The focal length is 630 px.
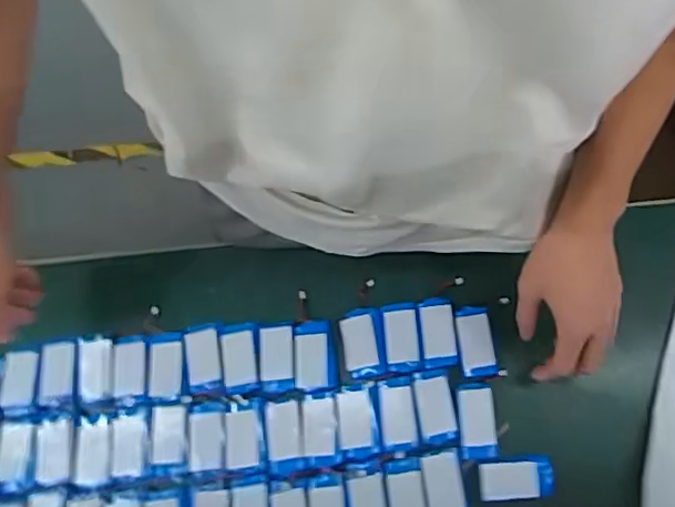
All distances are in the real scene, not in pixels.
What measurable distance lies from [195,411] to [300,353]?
112 millimetres

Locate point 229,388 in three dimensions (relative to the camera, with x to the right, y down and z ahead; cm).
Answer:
(-10.1, 12.9, 66.2)

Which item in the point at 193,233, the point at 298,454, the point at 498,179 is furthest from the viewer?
the point at 193,233

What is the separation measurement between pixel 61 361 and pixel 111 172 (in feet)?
2.525

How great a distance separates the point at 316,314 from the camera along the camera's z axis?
674mm

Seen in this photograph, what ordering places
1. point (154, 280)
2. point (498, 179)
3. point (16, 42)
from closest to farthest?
point (498, 179) → point (16, 42) → point (154, 280)

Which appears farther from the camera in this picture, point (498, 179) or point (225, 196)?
point (225, 196)

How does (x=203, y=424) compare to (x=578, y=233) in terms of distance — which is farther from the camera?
(x=203, y=424)

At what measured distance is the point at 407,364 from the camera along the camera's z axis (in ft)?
2.097

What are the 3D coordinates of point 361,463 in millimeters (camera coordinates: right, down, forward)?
(27, 193, 625)

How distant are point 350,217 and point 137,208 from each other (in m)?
0.982

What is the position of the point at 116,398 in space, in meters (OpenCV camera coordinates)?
(-0.211, 0.137, 0.678)

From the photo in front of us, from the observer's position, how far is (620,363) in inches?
24.65

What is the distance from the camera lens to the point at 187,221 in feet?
4.569

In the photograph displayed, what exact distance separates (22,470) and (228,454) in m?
0.197

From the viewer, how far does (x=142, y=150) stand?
4.976ft

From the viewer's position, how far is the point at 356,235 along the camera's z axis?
1.684 feet

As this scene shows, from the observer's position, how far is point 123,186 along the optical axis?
1.373 metres

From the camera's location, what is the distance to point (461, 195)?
0.391 m

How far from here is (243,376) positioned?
66.3 cm

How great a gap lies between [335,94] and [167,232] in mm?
1141

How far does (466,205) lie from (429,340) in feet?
0.870
